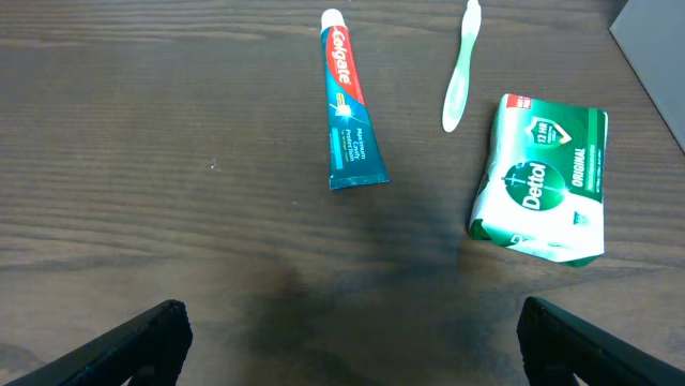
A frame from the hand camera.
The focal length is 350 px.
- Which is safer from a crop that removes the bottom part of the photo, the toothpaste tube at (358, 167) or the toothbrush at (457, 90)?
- the toothbrush
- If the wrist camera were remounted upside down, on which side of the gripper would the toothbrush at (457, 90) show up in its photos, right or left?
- left
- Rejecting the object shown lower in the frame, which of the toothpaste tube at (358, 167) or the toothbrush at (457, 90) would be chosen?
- the toothbrush
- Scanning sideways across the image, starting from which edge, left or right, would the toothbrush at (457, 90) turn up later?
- left
